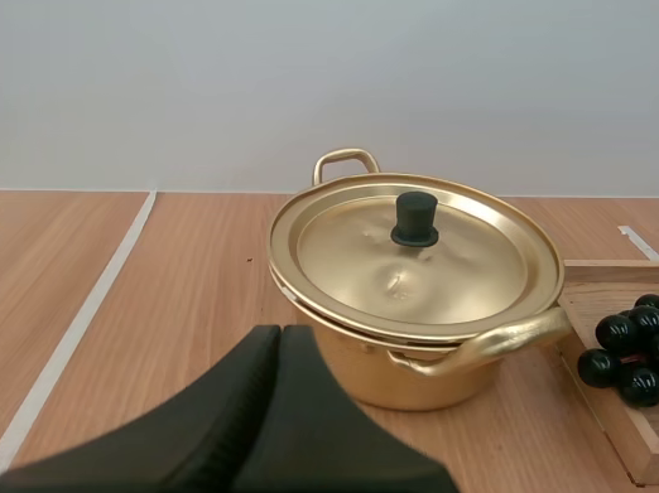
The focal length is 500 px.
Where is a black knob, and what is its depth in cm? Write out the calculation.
Pixel: (415, 231)
Opposite edges: (414, 192), (414, 246)
Span in pixels = 246 - 192 = 54 px
Real span ≈ 3.1 cm
Distance = focal length × real span / span in pixels = 500 × 3.1 / 54 = 28.7 cm
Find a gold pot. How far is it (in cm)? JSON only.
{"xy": [421, 276], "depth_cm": 26.2}
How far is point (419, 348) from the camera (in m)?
0.22
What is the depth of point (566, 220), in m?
0.47
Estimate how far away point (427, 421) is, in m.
0.27
